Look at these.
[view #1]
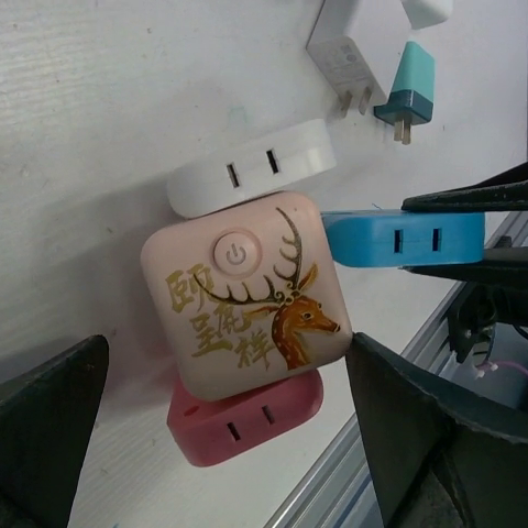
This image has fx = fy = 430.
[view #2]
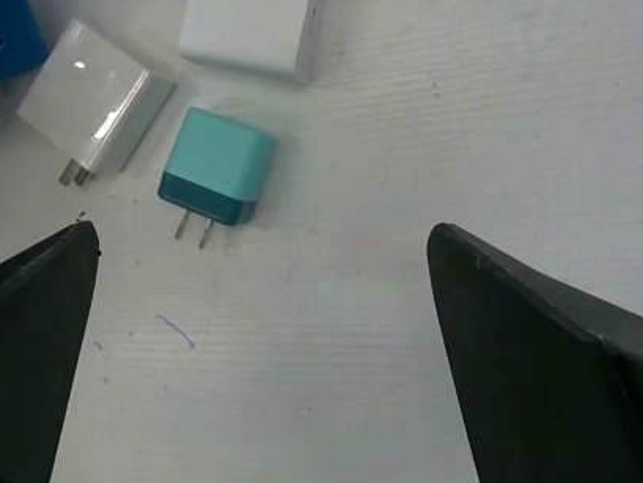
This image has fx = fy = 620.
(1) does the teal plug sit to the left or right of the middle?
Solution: left
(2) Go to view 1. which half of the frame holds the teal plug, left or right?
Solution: right
